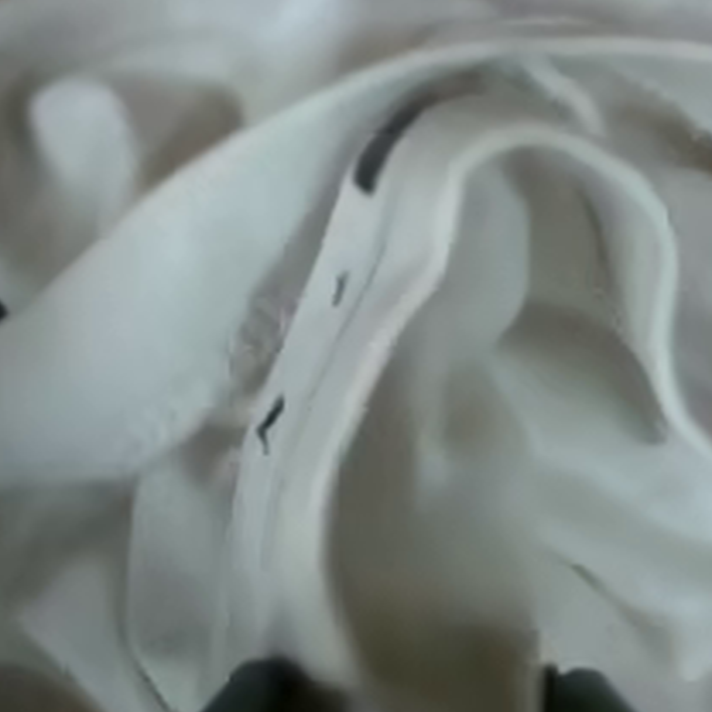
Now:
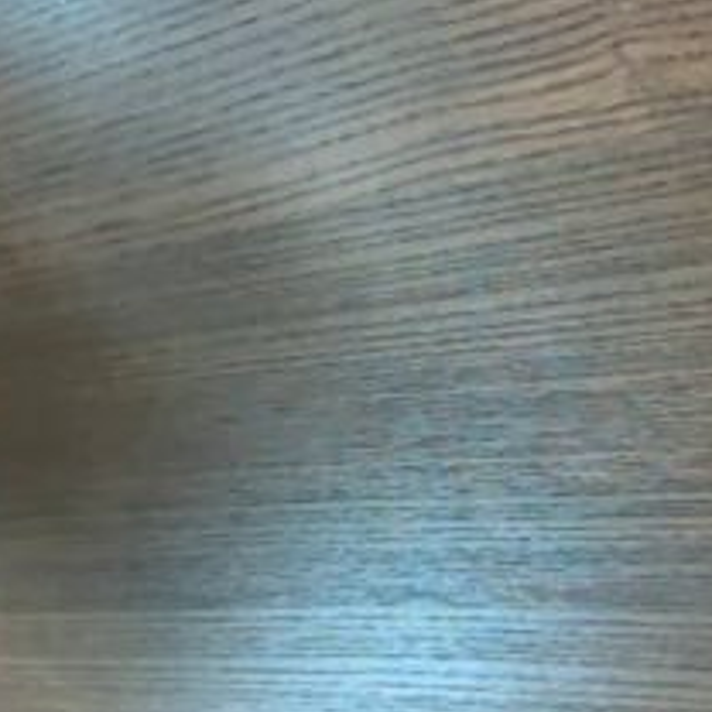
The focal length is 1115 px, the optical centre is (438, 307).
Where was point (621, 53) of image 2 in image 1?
out of view
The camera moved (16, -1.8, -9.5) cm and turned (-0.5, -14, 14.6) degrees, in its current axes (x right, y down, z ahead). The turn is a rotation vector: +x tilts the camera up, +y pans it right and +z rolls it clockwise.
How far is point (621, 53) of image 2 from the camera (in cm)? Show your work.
Match in image 1: out of view, so can't triangulate
Estimated depth ~ 17.6 cm
